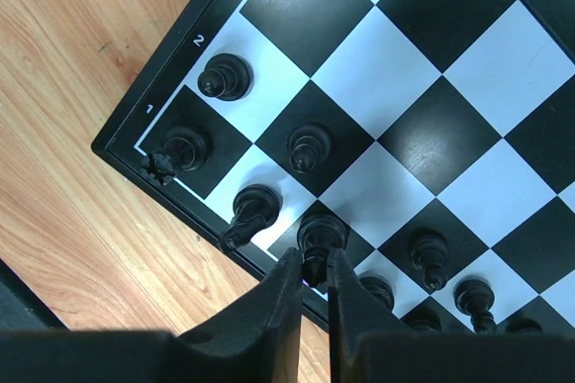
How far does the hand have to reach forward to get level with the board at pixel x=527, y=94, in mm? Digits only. 39
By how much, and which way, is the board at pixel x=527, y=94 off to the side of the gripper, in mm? right by 72
